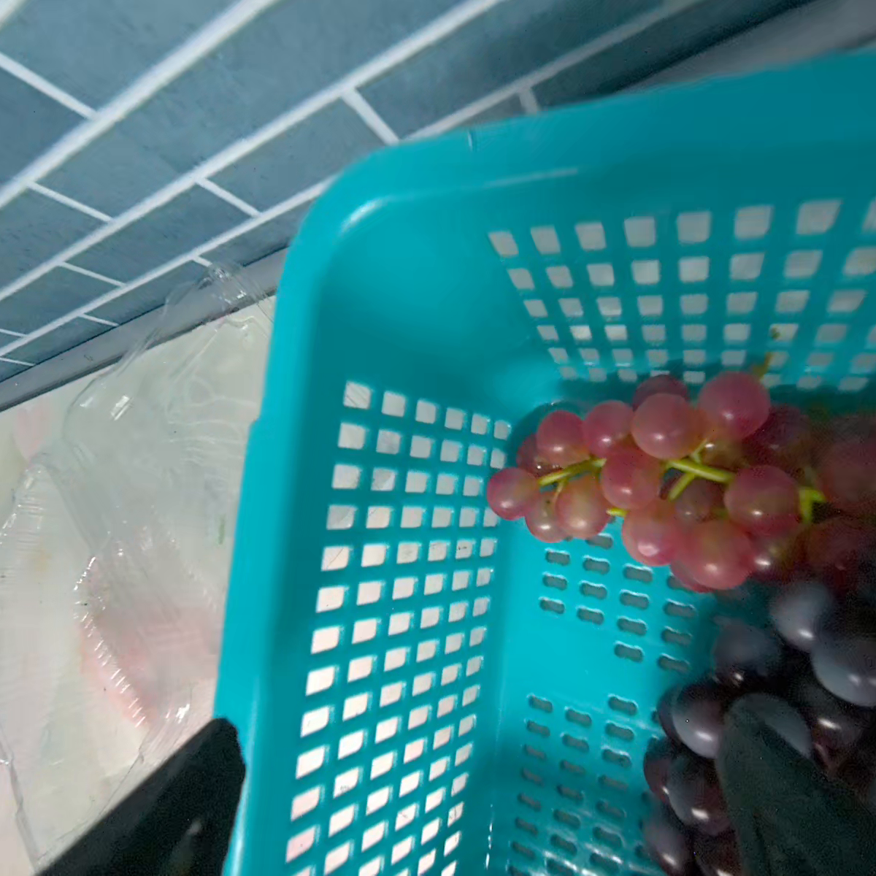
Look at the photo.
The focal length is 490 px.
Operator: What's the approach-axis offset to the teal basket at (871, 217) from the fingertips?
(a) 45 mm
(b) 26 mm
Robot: a
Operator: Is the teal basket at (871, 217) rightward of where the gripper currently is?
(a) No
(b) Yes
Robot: b
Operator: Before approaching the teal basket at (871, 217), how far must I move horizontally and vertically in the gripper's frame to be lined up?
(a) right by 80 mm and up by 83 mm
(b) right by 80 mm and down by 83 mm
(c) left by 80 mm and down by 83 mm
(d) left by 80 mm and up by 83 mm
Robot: a
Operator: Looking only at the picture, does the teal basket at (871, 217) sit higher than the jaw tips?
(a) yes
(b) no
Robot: a
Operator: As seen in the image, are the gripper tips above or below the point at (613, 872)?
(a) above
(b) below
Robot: a
